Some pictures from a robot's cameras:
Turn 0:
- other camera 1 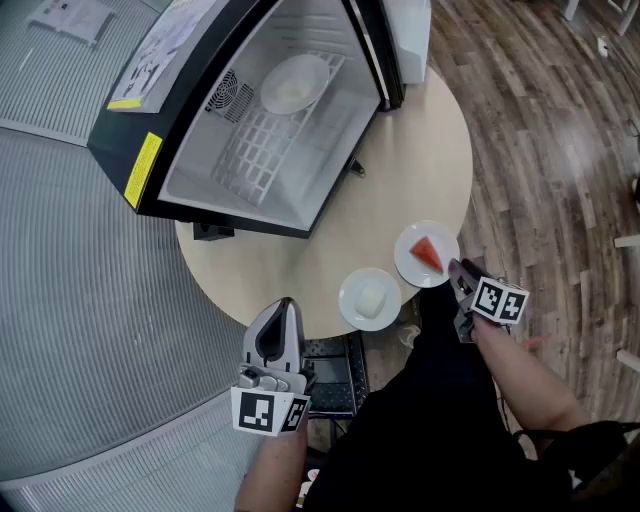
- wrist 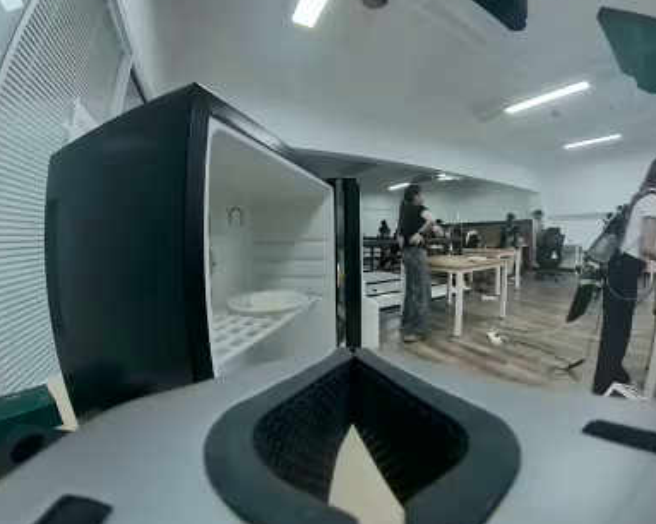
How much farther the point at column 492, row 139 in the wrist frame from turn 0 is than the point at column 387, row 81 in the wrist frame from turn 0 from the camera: 1.08m.
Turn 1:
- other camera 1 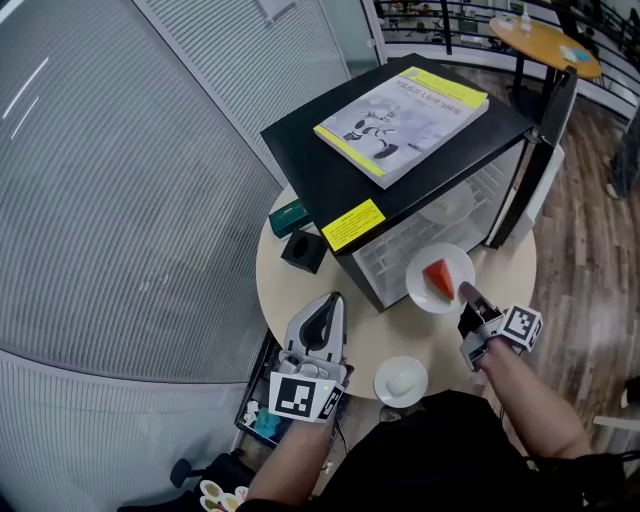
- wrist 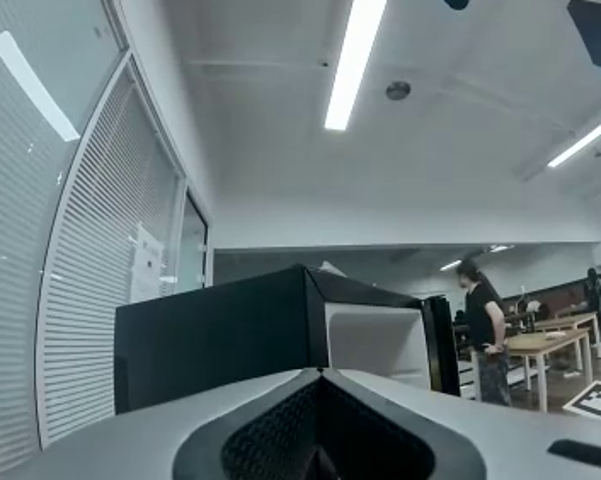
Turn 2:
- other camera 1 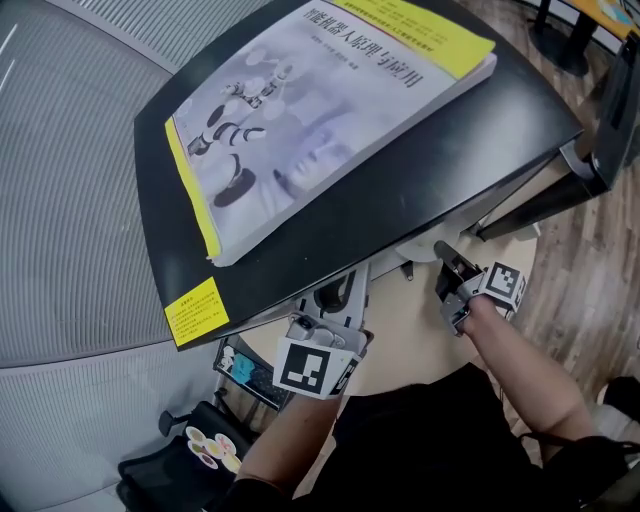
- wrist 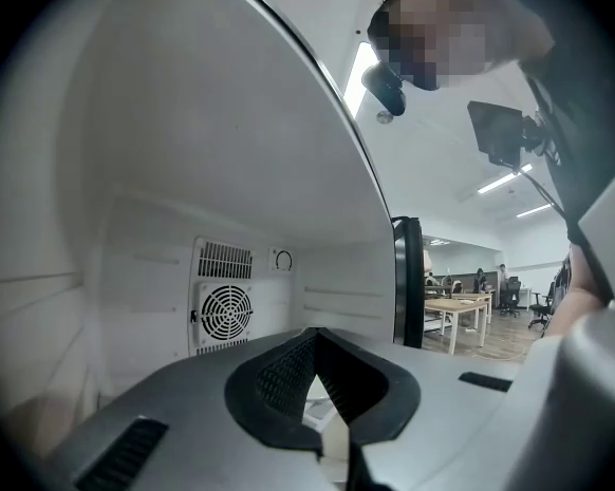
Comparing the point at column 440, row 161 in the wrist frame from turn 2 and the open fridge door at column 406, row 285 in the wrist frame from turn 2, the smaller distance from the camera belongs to the open fridge door at column 406, row 285 in the wrist frame from turn 2.
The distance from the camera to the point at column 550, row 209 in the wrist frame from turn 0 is 4.68m.
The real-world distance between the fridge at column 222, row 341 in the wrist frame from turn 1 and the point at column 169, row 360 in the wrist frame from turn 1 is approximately 0.09m.
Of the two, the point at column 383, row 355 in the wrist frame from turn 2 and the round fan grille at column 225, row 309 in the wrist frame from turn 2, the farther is the round fan grille at column 225, row 309 in the wrist frame from turn 2.
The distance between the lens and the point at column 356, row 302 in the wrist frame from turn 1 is 0.21m.
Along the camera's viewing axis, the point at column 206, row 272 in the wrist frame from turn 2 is 0.20m out.
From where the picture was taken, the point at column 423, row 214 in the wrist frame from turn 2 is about 3.06m away.
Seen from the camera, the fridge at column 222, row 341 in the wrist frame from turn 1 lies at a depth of 0.18m.
